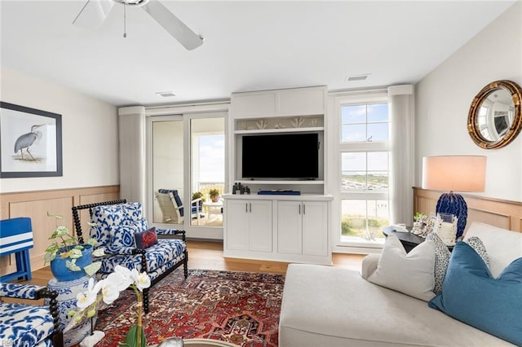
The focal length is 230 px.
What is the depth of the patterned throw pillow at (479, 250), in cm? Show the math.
Edge pixels: (464, 239), (488, 266)
Real size ~ 22.2 cm
Size in the image = sqrt((488 - 464)**2 + (266 - 239)**2) = 36 px
Depth = focal length * real size / size in the image = 230 * 22.2 / 36 = 141.8 cm
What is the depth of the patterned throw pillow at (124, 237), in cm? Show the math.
Edge pixels: (110, 231), (139, 231)
Real size ~ 28.6 cm
Size in the image = 139 - 110 = 29 px
Depth = focal length * real size / size in the image = 230 * 28.6 / 29 = 226.8 cm
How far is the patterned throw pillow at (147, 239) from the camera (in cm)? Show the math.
Edge pixels: (135, 243), (157, 235)
Real size ~ 24.1 cm
Size in the image = sqrt((157 - 135)**2 + (243 - 235)**2) = 23 px
Depth = focal length * real size / size in the image = 230 * 24.1 / 23 = 241.0 cm
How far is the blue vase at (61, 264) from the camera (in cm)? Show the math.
Edge pixels: (51, 271), (92, 256)
Real size ~ 32.2 cm
Size in the image = sqrt((92 - 51)**2 + (271 - 256)**2) = 44 px
Depth = focal length * real size / size in the image = 230 * 32.2 / 44 = 168.3 cm
